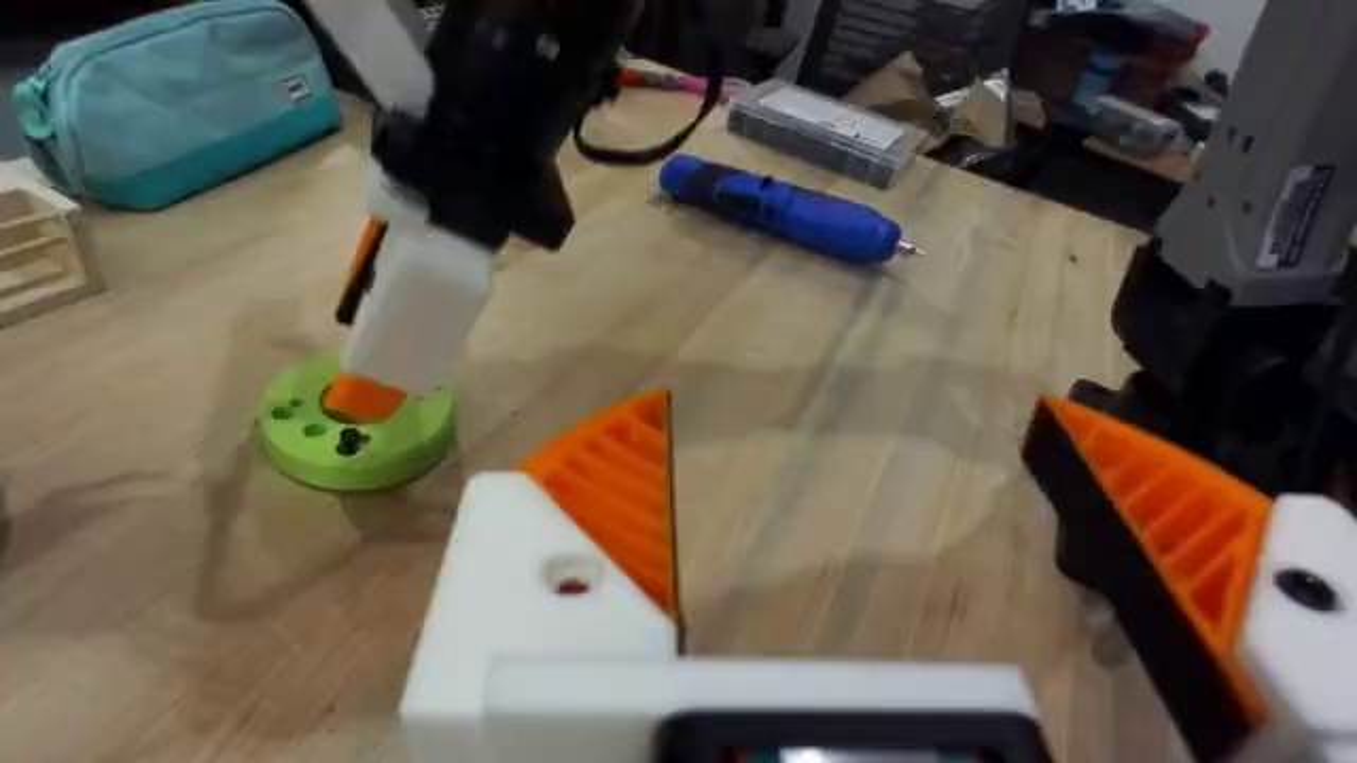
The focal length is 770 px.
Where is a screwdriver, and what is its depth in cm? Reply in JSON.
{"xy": [785, 208], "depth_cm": 62.4}
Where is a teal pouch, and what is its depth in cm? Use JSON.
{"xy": [172, 96], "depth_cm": 50.4}
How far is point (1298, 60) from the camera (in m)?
0.278
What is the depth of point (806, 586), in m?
0.363
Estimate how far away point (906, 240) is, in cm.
69.7
